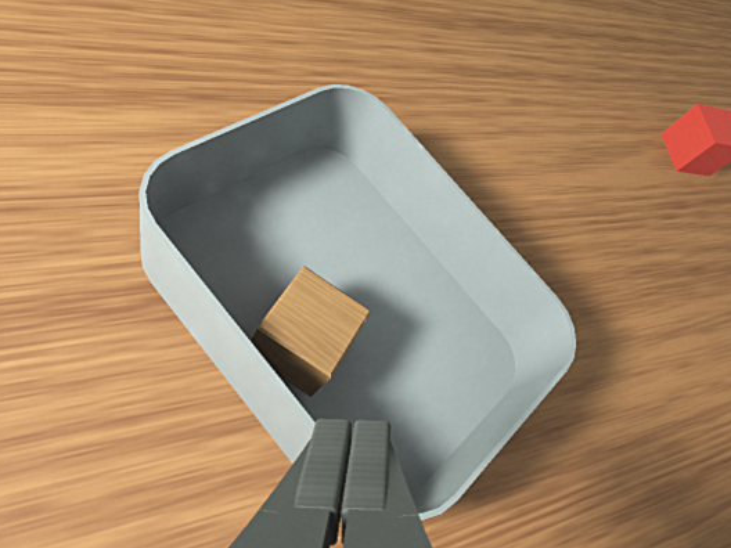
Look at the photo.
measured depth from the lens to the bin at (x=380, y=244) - 0.331 m
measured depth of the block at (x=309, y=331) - 0.252 m
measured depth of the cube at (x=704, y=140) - 0.439 m
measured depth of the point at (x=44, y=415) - 0.243 m
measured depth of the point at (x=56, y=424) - 0.243 m
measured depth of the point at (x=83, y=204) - 0.287 m
